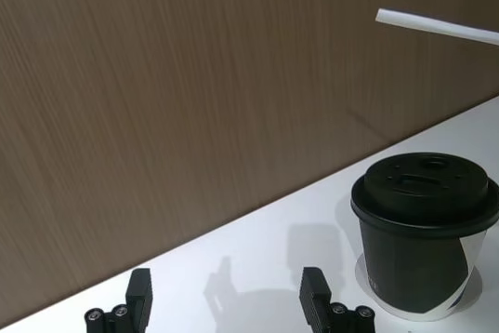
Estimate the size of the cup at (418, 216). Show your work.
Physical span ≈ 11.6 cm
Opposite edges: (378, 298), (449, 154)
Apparent span = √((449 - 378)² + (298 - 154)²) = 161 px
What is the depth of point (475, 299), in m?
0.276
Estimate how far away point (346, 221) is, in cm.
39.3
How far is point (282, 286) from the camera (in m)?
0.332
